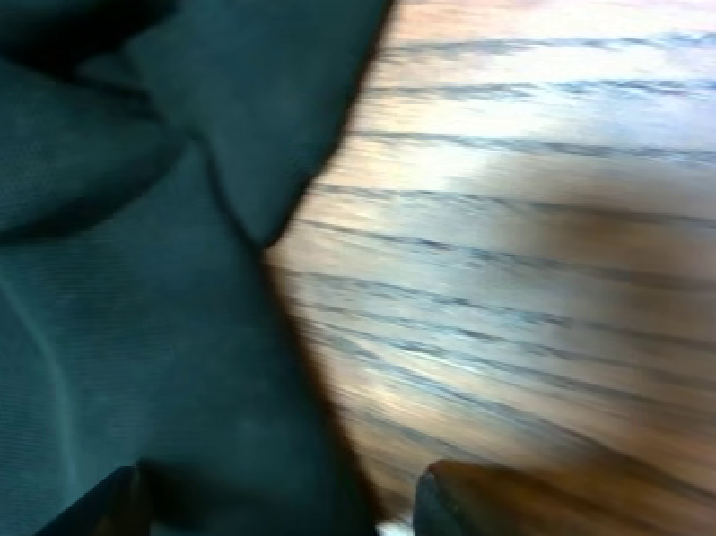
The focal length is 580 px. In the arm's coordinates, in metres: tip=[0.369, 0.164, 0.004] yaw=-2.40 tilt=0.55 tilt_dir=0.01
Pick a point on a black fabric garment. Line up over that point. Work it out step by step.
Black fabric garment: at (24, 140)
Going straight down, the gripper lands at: (285, 495)
Gap right in the picture ≈ -0.037 m
Gap up in the picture ≈ 0.058 m
Picture right, in the arm's axes = (cos(yaw), sin(yaw)) = (cos(-2.40), sin(-2.40)) = (-0.737, -0.675)
Picture up, in the arm's axes = (-sin(yaw), cos(yaw)) = (0.675, -0.737)
Move = gap right × picture right + gap up × picture up = -0.037 × (-0.737, -0.675) + 0.058 × (0.675, -0.737) = (0.066, -0.018) m
Target = tip + move = (0.369, 0.164) + (0.066, -0.018) = (0.435, 0.146) m
Distance to move = √(0.066² + (-0.018)²) = 0.068 m
Lined up before the move (within 0.02 m)? 0.068 ≥ 0.02, so no
